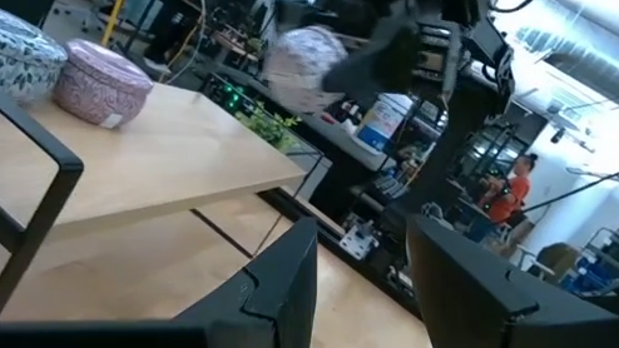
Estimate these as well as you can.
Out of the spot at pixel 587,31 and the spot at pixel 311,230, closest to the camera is the spot at pixel 311,230.
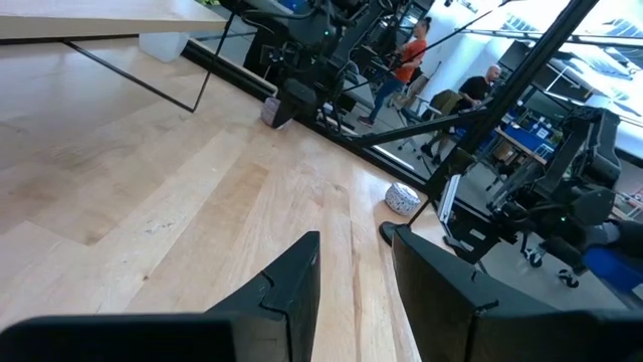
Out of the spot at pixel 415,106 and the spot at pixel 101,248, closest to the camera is the spot at pixel 101,248.
